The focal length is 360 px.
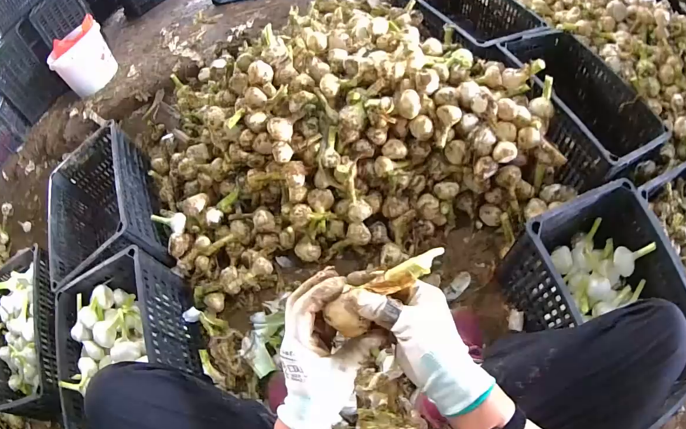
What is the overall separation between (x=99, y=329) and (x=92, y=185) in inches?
23.82

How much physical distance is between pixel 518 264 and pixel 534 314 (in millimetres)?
110

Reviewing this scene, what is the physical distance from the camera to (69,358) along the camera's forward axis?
23.72 inches

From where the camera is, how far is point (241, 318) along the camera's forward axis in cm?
79.5

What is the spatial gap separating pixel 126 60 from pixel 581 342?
1.67 m

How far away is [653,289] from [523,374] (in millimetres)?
402

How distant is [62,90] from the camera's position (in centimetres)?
120.1

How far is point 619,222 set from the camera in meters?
0.61

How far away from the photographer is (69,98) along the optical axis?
1.19 m

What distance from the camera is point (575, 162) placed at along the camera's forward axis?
28.59 inches

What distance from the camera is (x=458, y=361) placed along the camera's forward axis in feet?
0.93

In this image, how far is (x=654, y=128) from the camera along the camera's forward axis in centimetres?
67.8

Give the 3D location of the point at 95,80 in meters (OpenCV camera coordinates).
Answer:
(-0.983, -0.543, 1.112)

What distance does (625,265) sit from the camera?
572mm

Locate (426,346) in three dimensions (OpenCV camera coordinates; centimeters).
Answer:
(7.0, 11.0, 28.4)

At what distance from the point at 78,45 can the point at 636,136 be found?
6.047 ft

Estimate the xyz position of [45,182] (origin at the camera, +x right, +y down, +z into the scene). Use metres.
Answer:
(-1.252, -0.159, 1.127)

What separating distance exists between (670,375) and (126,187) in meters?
1.11
